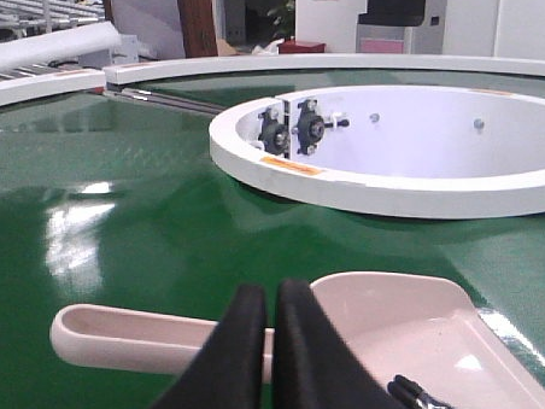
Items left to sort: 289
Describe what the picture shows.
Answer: A shiny dark green surface holds pale pinkish pieces in the foreground and a large white-rimmed rounded structure with black fittings behind them, with a blurry dark gripper at the bottom.
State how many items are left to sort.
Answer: 289 items
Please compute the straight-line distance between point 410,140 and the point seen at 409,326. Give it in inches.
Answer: 30.7
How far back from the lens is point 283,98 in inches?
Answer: 41.6
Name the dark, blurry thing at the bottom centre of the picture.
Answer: part of the gripper
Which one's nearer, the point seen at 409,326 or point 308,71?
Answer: point seen at 409,326
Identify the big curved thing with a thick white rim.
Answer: a large white rounded basin-like structure
